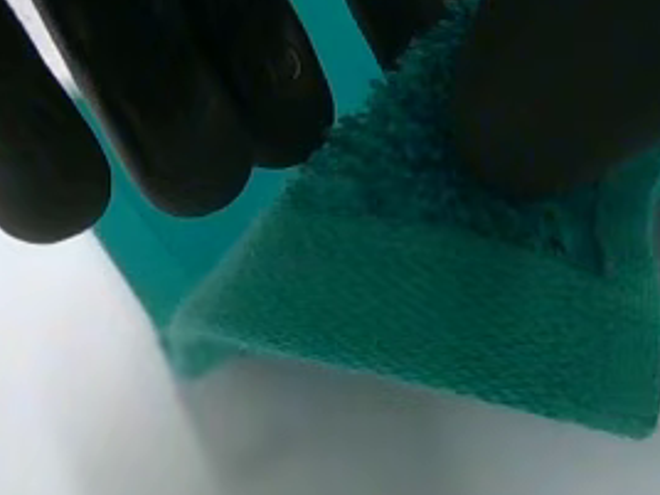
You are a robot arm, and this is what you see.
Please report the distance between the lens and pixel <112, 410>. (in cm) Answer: 29.5 cm
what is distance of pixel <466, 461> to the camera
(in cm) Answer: 24.1 cm
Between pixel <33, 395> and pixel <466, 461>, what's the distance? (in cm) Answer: 14.9 cm
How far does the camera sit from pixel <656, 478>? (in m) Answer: 0.222 m
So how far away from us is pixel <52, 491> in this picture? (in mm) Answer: 284 mm
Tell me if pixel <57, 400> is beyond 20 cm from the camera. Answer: yes
